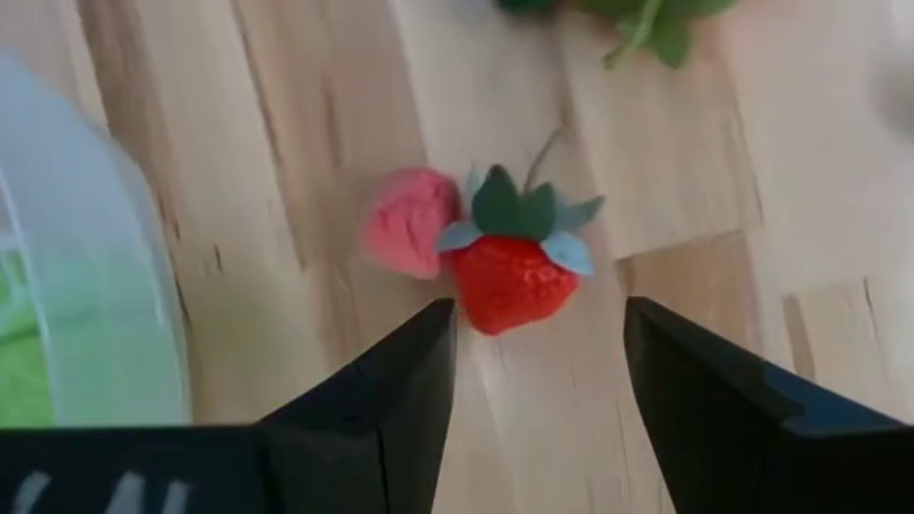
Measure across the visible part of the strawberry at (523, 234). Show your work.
True span ≈ 4.3 cm
Opposite edges: (492, 167), (559, 309)
Span in pixels = sqrt((559 - 492)^2 + (309 - 167)^2) = 157 px
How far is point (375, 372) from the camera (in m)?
0.071
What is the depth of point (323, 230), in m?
0.147
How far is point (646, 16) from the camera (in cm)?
11.8
